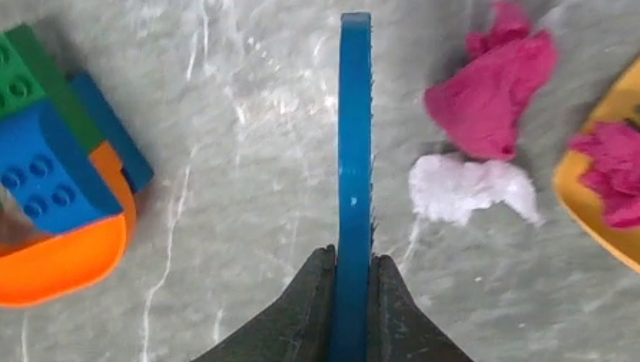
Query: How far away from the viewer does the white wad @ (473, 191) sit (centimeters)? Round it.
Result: approx. 31 centimeters
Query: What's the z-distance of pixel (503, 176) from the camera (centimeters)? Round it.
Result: approx. 30 centimeters
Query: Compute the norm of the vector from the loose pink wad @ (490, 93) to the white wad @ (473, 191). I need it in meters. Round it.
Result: approx. 0.06 meters
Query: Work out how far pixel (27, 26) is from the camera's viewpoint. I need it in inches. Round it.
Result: approx. 12 inches
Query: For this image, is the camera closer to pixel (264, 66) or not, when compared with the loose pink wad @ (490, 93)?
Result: no
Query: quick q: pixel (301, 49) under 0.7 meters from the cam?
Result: yes
